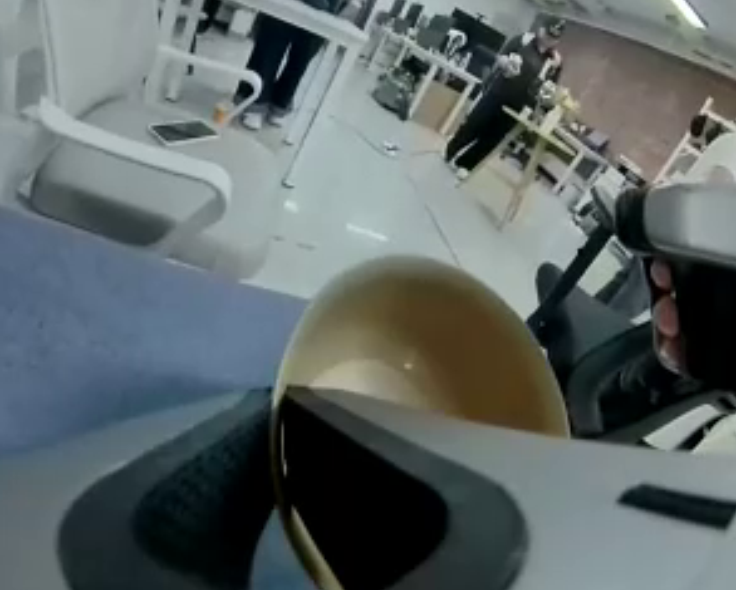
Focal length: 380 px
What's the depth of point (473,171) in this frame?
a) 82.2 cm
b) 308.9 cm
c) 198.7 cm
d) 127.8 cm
b
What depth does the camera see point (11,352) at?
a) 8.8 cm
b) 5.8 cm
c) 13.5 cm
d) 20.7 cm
c
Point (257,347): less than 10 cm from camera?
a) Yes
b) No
b
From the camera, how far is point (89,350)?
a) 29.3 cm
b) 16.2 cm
b
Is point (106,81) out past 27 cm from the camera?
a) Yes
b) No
a
